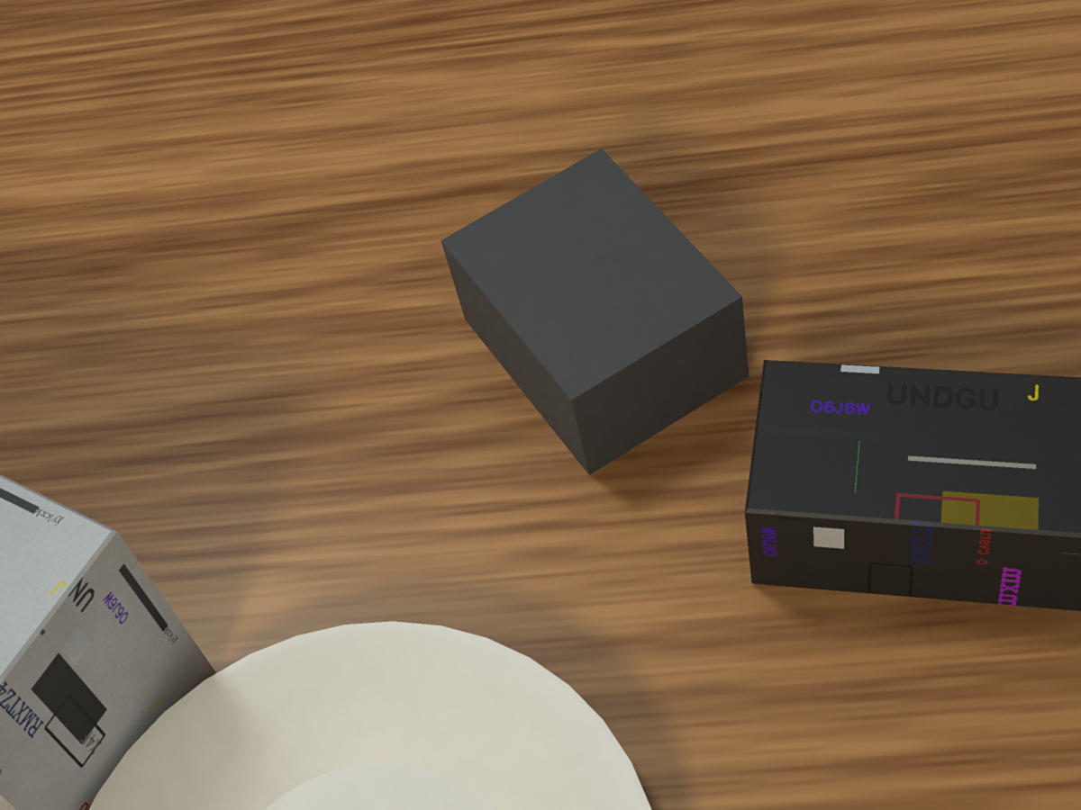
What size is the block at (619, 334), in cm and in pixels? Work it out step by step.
Physical size ~ 7.6 cm
Opposite edges: (530, 189), (674, 422)
Size in the image = sqrt((674 - 530)**2 + (422 - 189)**2) = 274 px
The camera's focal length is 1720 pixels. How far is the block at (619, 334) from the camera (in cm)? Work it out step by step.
Depth = focal length * physical size / size in the image = 1720 * 7.6 / 274 = 47.7 cm
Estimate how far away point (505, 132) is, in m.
0.538
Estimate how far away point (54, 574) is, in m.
0.379
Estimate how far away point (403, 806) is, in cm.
41.2
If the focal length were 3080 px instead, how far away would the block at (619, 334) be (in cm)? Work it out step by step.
Depth = focal length * physical size / size in the image = 3080 * 7.6 / 274 = 85.4 cm
